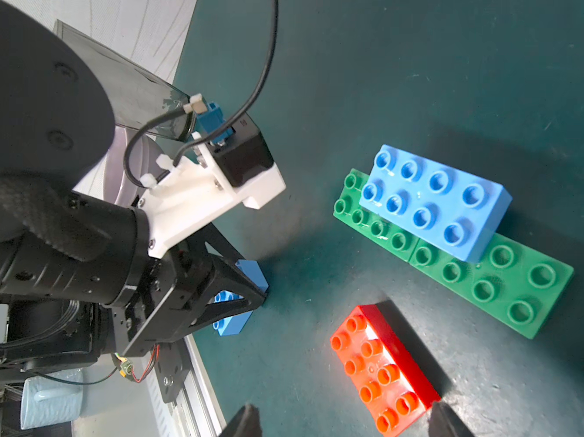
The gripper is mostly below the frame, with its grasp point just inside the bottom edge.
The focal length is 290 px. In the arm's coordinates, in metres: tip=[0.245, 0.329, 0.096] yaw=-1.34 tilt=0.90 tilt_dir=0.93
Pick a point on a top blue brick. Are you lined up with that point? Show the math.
Top blue brick: pixel (433, 203)
Spot straight below the gripper: (441, 383)
Offset right in the picture ≈ 0.016 m, ignoring height (the point only appears left of the landing spot because of the viewpoint)
Offset up in the picture ≈ 0.081 m
Picture right, in the arm's axes = (cos(yaw), sin(yaw)) = (cos(-1.34), sin(-1.34)) = (0.229, -0.973)
Picture up, in the arm's axes = (-sin(yaw), cos(yaw)) = (0.973, 0.229)
Move = offset right · picture right + offset up · picture up = 0.016 · (0.229, -0.973) + 0.081 · (0.973, 0.229) = (0.082, 0.003) m
Target = tip + move = (0.245, 0.329) + (0.082, 0.003) = (0.327, 0.332) m
Distance to move = √(0.082² + 0.003²) = 0.082 m
Lined up (within 0.02 m)? 0.082 ≥ 0.02, so no
